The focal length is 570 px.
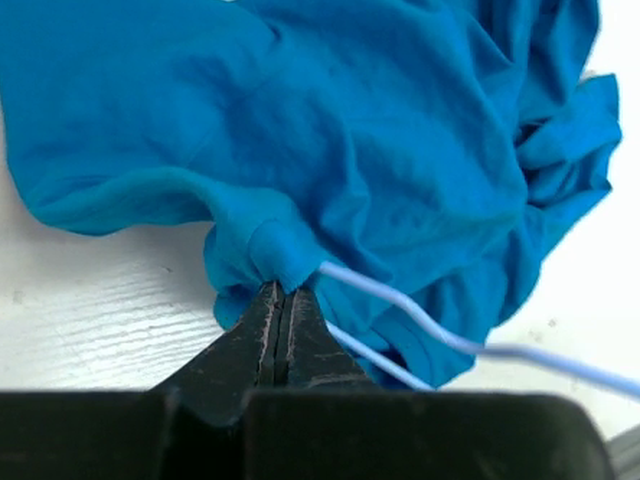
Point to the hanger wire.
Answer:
(464,343)

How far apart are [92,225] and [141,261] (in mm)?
47

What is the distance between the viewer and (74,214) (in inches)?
8.48

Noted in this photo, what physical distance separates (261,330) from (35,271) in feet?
0.59

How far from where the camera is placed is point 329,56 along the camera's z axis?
0.24 metres

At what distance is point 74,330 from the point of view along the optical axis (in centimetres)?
25.6

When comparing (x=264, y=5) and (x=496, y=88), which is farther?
(x=496, y=88)

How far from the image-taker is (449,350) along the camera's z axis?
0.30 m

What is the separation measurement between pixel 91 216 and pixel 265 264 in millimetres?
95

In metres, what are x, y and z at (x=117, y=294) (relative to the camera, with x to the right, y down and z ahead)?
(-0.095, 0.026, 0.264)

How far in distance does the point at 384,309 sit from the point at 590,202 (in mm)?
166

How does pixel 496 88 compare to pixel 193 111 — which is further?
pixel 496 88

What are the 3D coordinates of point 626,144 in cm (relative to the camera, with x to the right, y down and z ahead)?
(22.3, -6.9, 41.2)

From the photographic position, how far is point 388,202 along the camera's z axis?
244 mm

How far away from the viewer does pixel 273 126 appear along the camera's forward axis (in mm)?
232

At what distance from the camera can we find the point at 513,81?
0.28m

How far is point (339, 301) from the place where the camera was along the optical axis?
240mm
